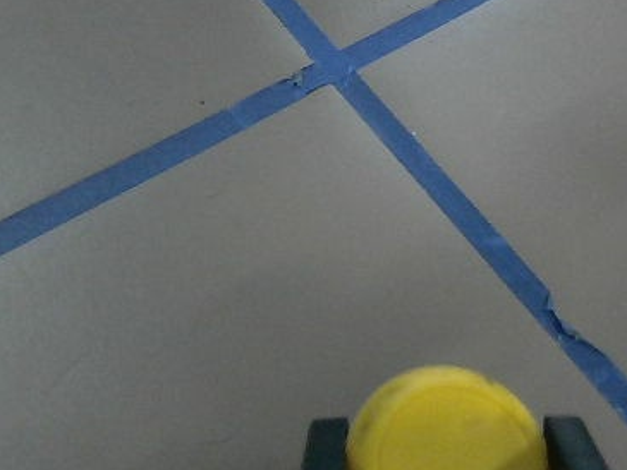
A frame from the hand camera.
How much distance separates the camera from pixel <57, 422> (cm)?
=> 21.4
Is it pixel <407, 30> or pixel <607, 371> that's farther from the camera?
=> pixel <407, 30>
the depth at pixel <576, 256> (cm)?
=> 24.5
Pixel <60, 225> — depth (cm)?
=> 23.8
Please tell me the depth of pixel <622, 417> as seen from the camera. (in cm)
=> 22.3
Q: distance between pixel <569, 409> and pixel <576, 256> (cm)?
=> 4.8
